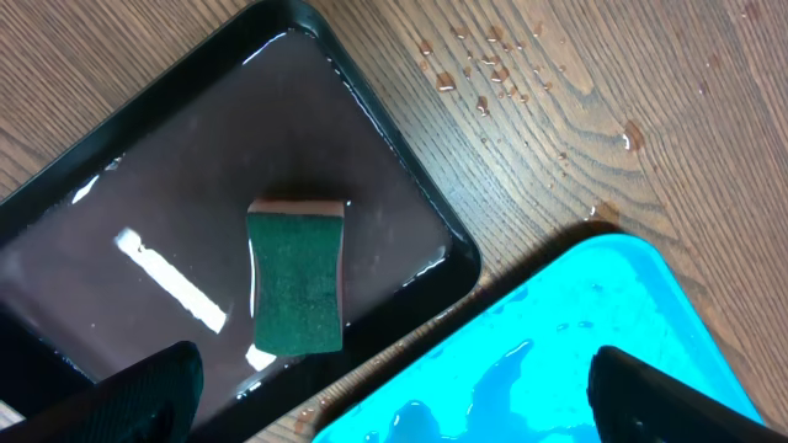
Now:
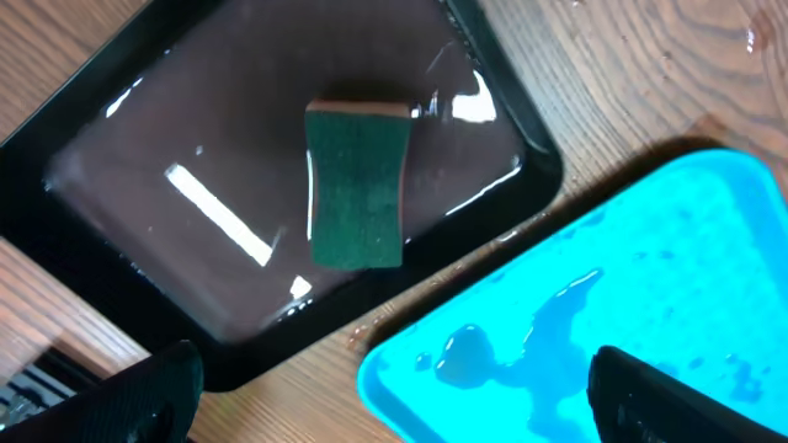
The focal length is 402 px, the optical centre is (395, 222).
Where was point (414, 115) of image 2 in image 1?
[348, 209]
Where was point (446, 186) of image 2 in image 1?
[382, 271]
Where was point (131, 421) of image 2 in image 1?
on the gripper
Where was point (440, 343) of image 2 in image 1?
[386, 421]
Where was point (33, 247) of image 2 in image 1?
out of view
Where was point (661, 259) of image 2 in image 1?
[582, 328]
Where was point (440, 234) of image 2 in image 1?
[378, 316]
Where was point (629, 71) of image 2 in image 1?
[534, 169]
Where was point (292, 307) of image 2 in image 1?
[236, 395]
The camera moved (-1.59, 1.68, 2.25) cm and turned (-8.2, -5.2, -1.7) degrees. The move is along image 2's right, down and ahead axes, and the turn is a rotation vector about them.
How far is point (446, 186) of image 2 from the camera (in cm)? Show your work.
Same point in image 1: (382, 271)
Lens distortion: small
Without the rotation = (382, 271) rotated by (8.2, 5.2, 1.7) degrees = (418, 213)
Disparity in x = 418 − 446 = -28 px
Pixels from centre = 418 − 395 = 23 px
Depth = (focal length × move right − pixels from centre × move ahead) / disparity = (402 × (-1.59) − 23 × 2.25) / (-28) = (-639.18 − 51.75) / (-28) = -690.93 / (-28) = 24.7 cm
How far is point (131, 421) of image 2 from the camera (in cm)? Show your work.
Same point in image 1: it moves with the camera, so can't triangulate
Depth by eye ≈ 7.2 cm
